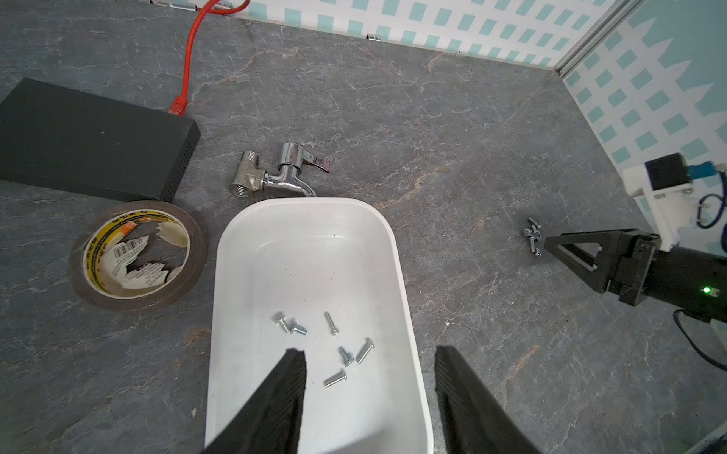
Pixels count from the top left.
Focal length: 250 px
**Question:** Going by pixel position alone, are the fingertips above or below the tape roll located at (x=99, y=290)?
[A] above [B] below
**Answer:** [B] below

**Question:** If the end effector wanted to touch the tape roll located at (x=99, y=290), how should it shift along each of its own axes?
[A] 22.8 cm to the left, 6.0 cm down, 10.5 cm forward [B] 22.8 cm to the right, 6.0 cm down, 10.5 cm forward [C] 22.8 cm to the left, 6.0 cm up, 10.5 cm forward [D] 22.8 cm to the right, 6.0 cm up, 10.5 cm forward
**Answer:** [A] 22.8 cm to the left, 6.0 cm down, 10.5 cm forward

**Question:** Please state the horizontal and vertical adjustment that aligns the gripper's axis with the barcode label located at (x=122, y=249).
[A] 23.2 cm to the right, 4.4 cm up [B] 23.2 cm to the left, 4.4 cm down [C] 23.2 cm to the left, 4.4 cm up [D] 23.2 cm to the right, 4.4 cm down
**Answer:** [B] 23.2 cm to the left, 4.4 cm down

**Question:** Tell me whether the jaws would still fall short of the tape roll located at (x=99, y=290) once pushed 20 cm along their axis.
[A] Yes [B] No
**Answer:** [B] No

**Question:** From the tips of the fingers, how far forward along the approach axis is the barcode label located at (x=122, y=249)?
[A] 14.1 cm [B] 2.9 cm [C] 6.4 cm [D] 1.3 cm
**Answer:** [A] 14.1 cm

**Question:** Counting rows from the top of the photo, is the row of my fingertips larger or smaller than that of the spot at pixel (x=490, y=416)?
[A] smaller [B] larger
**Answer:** [A] smaller

